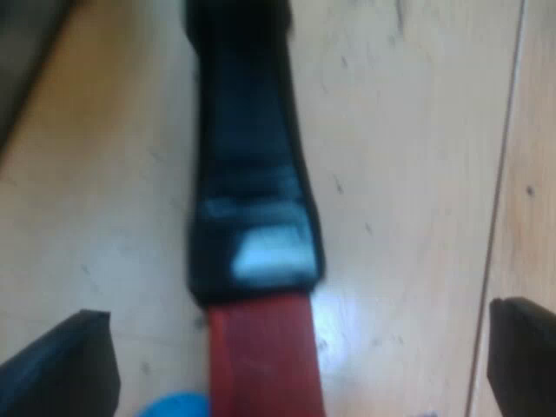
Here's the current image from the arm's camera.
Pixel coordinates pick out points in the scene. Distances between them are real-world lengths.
the spot at pixel (371, 307) distance from the spot at pixel (366, 135) - 3.7 inches
the spot at pixel (396, 391) camera range - 9.6 inches
lens-to-spot at pixel (8, 397) distance - 3.2 inches
d(the spot at pixel (193, 109), the spot at pixel (155, 31)) - 2.2 inches
